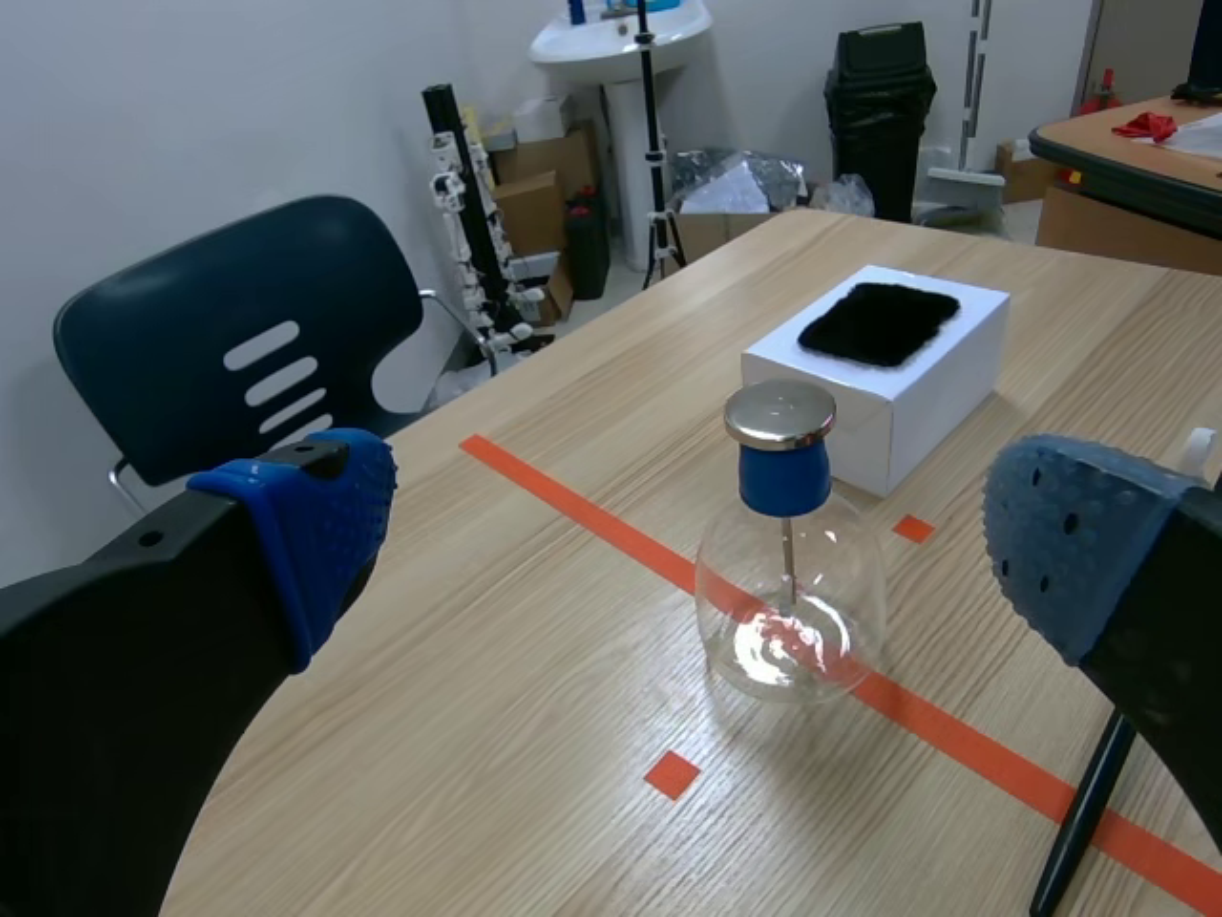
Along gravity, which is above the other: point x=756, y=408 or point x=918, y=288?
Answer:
point x=756, y=408
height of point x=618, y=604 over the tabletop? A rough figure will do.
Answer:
0cm
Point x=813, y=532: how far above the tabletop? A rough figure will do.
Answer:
10cm
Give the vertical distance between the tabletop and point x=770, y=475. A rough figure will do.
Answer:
13cm
